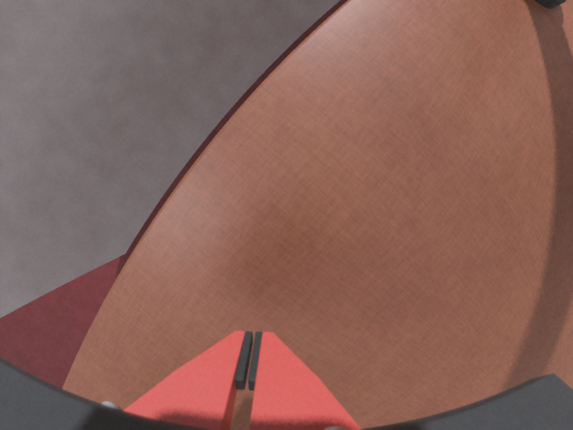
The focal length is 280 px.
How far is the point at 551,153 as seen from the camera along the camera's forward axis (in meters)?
0.134

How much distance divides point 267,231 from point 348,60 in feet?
0.329

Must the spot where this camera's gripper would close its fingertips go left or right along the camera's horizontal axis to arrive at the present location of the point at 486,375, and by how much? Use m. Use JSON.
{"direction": "right", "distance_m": 0.173}

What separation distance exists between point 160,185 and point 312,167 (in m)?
0.760

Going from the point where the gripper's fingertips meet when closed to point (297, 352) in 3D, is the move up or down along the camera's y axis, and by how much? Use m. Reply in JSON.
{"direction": "down", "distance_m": 0.039}

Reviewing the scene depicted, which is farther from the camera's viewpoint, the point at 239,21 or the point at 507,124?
the point at 239,21

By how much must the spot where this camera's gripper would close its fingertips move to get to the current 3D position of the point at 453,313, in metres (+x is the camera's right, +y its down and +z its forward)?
(0.117, 0.022, 0.060)

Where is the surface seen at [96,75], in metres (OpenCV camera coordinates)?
(-0.250, -0.183, 0.268)

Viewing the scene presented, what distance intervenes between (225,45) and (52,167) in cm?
40.9

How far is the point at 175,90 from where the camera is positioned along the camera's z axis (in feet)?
1.572

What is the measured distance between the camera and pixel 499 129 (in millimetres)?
132

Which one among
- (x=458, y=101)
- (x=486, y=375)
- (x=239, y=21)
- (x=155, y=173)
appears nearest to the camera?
(x=458, y=101)

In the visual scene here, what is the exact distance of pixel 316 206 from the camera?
137mm

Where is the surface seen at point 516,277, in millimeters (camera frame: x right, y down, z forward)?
(163, 44, 144)

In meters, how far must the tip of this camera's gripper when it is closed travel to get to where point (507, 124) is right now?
0.189

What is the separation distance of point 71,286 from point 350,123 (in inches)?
50.10

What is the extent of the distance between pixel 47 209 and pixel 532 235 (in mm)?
613

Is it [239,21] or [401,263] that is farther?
[239,21]

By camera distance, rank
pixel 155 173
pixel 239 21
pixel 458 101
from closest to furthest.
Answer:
pixel 458 101, pixel 239 21, pixel 155 173

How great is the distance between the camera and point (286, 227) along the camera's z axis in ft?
0.453

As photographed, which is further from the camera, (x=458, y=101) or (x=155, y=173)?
(x=155, y=173)

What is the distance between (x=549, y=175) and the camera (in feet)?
0.445

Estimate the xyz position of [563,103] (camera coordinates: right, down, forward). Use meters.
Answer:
(0.226, -0.091, 0.129)

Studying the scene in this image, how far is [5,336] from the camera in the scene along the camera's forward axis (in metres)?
0.943

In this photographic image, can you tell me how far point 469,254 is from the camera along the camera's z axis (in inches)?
5.56

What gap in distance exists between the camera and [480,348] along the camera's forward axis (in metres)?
0.150

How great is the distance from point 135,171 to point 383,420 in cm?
64.5
